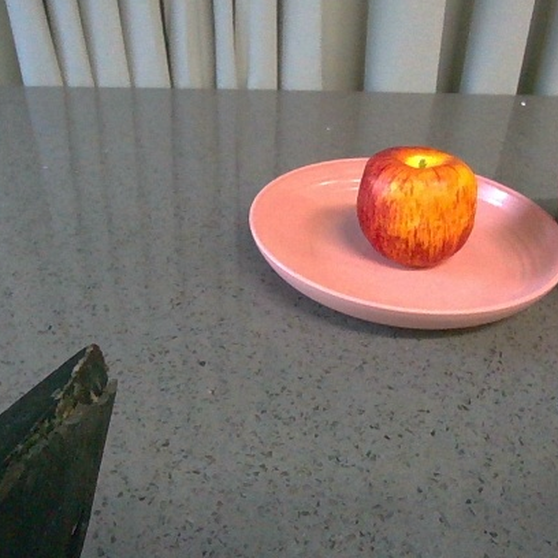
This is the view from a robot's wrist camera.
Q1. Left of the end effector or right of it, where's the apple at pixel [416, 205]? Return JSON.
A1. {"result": "right"}

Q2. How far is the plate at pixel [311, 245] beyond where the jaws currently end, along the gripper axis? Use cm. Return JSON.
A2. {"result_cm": 23.1}

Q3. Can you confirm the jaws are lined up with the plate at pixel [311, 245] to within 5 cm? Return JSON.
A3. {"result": false}

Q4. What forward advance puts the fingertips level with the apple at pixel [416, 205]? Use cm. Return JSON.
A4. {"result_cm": 19.3}

